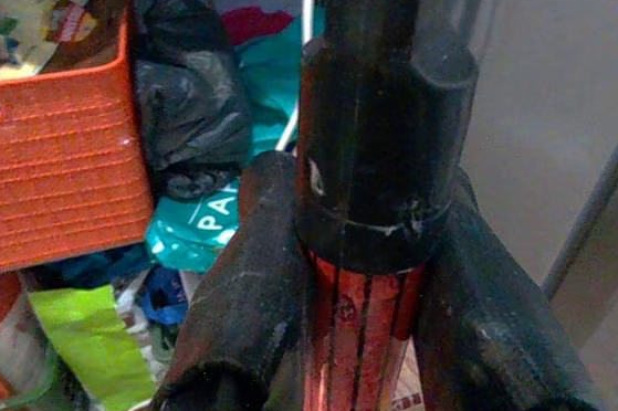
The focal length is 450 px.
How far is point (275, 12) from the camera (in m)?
0.75
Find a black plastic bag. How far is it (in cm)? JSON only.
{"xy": [191, 107], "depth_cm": 42.3}
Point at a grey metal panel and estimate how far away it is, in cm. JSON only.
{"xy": [562, 92], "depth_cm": 39.1}
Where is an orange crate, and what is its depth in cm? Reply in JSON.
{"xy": [48, 181], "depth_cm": 38.7}
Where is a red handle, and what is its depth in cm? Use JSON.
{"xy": [354, 347], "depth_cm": 7.7}
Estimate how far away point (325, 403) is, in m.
0.09
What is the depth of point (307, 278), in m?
0.07
